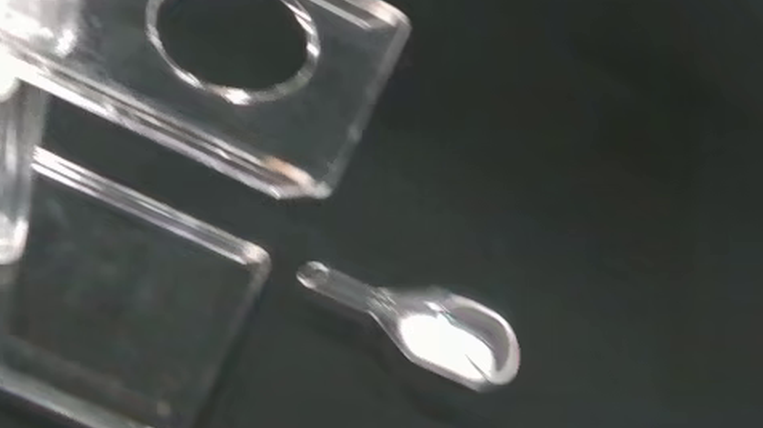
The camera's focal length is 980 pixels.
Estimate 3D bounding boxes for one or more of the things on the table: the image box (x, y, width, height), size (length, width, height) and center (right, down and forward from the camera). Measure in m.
clear plastic spoon: [298, 261, 223, 130], [0.109, 0.030, 0.019], [0.015, 0.047, 0.457] m

